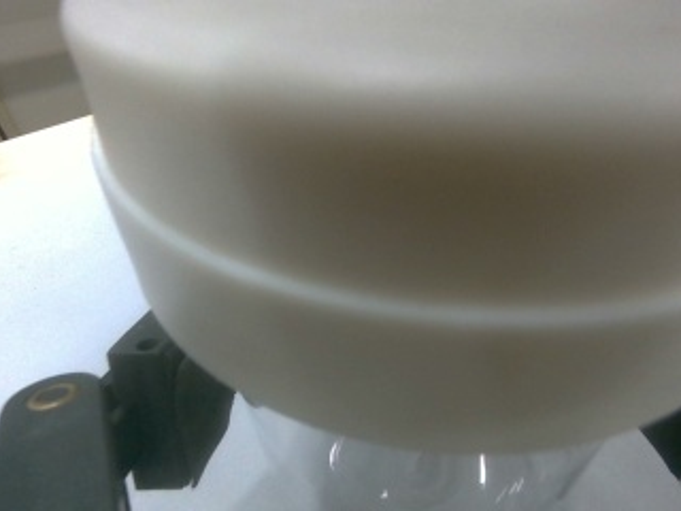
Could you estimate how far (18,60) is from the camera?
1134 mm

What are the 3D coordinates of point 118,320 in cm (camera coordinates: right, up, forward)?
(-7.8, -2.3, 16.8)

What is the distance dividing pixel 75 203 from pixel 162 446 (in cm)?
18.5

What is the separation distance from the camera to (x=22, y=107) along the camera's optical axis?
3.882 ft

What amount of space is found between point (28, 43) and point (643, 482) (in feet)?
4.633

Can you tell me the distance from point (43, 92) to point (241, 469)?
1.365 m

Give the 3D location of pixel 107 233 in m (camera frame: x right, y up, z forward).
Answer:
(-0.100, 0.010, 0.206)

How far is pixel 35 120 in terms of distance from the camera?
1.214 metres

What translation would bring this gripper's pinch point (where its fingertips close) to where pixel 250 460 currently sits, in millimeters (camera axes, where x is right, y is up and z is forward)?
(-43, -48, 15)

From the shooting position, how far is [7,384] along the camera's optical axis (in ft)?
0.495

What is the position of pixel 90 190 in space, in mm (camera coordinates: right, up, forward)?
(-120, 31, 231)

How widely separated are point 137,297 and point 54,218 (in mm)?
73

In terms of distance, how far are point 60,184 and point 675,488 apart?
0.273 meters

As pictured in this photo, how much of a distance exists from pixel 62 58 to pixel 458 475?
1403 millimetres

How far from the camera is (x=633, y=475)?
11.7 cm

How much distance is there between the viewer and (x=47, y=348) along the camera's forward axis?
0.160m

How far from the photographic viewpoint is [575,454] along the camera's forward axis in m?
0.123

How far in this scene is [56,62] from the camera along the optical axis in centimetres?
118.5

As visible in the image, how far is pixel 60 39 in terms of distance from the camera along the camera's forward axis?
3.831 ft
